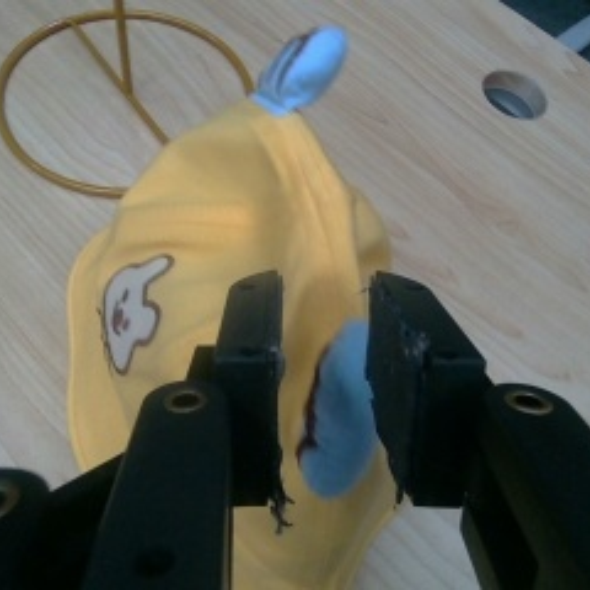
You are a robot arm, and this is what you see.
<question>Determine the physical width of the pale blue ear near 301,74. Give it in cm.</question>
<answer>2.0 cm</answer>
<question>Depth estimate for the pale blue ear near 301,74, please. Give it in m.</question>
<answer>0.173 m</answer>
